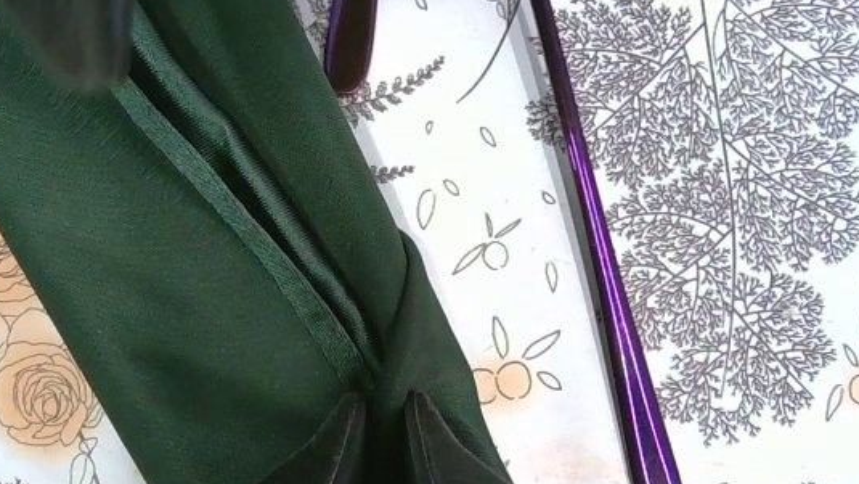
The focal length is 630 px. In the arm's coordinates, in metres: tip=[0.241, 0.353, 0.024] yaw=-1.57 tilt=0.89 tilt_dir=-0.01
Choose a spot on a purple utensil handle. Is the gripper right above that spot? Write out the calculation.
Purple utensil handle: pixel (644, 439)
Where the gripper would land: (384, 408)
Offset right in the picture ≈ 0.065 m
Offset up in the picture ≈ -0.008 m
Picture right, in the arm's axes = (cos(yaw), sin(yaw)) = (cos(-1.57), sin(-1.57)) = (0.001, -1.000)
Picture up, in the arm's axes = (-sin(yaw), cos(yaw)) = (1.000, 0.001)
Move = offset right * picture right + offset up * picture up = 0.065 * (0.001, -1.000) + (-0.008) * (1.000, 0.001) = (-0.008, -0.065) m
Goal = tip + move = (0.241, 0.353) + (-0.008, -0.065) = (0.233, 0.288) m
Distance to move = sqrt((-0.008)^2 + (-0.065)^2) = 0.065 m
Lined up (within 0.02 m)? 0.065 >= 0.02, so no
